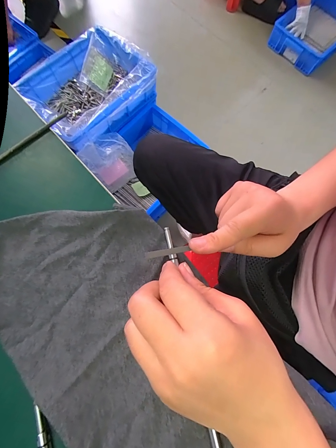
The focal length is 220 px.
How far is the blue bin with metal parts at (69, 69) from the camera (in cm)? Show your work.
Opposite edges: (45, 121), (141, 50)
True size ≈ 41.2 cm
Size in pixels = sqrt((141 - 45)^2 + (121 - 50)^2) = 119 px
Distance from the camera = focal length * true size / size in pixels = 220 * 41.2 / 119 = 76.2 cm
